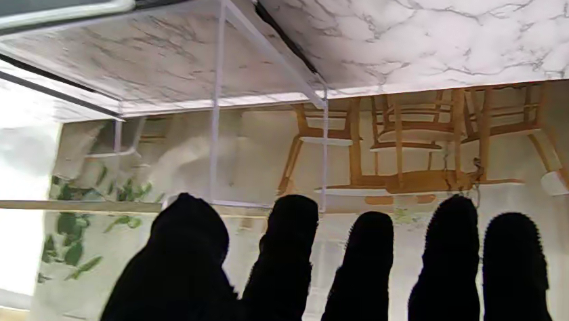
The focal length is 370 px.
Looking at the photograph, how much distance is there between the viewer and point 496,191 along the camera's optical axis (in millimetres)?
673

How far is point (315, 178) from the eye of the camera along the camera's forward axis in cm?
84.3

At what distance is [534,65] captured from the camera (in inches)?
15.83

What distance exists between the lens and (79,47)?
452 millimetres

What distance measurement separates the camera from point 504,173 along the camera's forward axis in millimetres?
680

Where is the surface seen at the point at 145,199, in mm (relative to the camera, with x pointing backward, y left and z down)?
(-961, 337, 100)

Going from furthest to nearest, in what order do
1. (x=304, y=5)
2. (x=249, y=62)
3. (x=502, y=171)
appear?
(x=502, y=171) > (x=249, y=62) > (x=304, y=5)

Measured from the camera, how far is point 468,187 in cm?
69.8

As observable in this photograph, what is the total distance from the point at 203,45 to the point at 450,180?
542 mm

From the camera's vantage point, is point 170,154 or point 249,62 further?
point 170,154

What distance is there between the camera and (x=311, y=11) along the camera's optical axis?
1.113 feet

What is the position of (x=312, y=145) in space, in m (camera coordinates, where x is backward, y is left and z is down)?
(-0.866, -0.068, -0.033)

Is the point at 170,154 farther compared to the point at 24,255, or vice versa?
the point at 24,255

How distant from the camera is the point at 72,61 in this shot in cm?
49.4

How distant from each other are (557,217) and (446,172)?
0.703 ft

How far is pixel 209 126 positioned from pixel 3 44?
513mm

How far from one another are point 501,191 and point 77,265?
3.343ft

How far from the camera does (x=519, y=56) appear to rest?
0.383 m

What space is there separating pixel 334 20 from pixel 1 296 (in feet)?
9.652

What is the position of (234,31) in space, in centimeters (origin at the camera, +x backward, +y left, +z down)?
(-39.0, 4.8, -12.8)

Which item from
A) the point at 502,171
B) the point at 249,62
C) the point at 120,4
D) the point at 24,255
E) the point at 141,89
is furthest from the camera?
the point at 24,255

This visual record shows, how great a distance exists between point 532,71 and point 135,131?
91.9 centimetres
